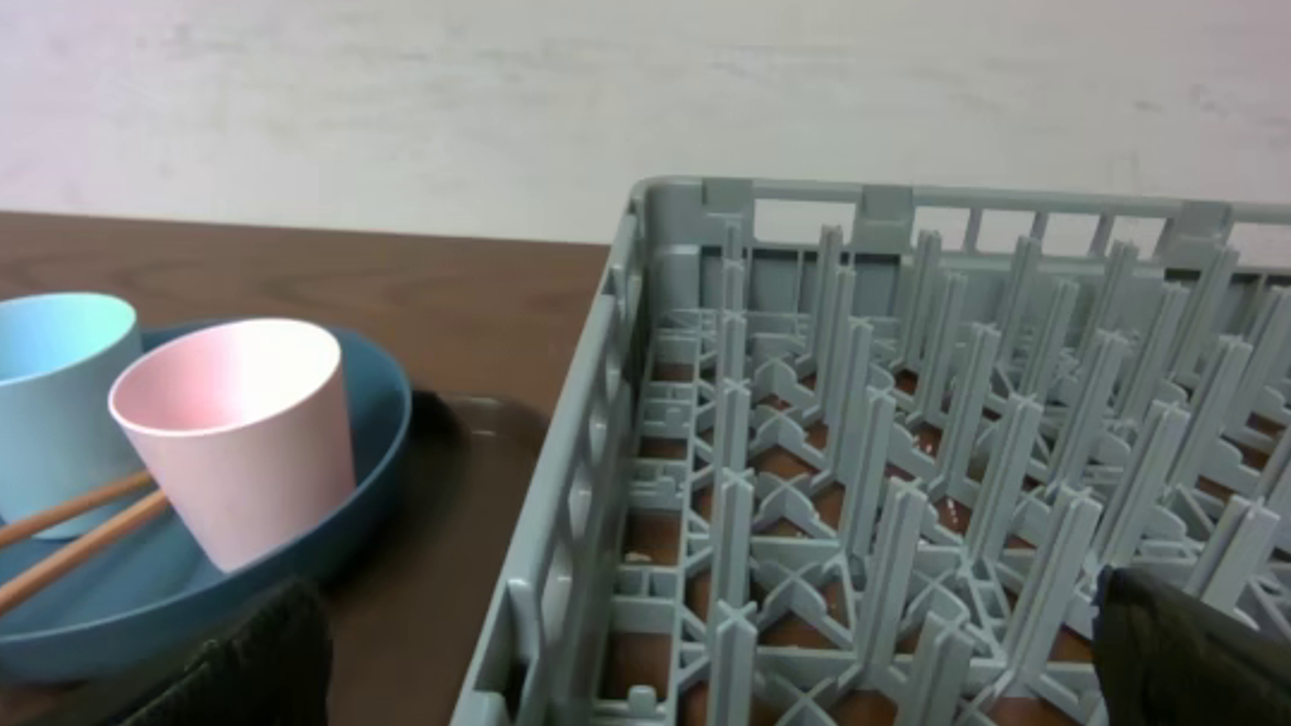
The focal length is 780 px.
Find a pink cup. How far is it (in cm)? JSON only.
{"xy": [231, 398], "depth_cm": 31.0}
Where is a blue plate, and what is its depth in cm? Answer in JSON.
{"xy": [130, 626], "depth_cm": 23.8}
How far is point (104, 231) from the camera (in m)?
0.611
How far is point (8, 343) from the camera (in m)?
0.311
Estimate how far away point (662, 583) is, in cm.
30.7
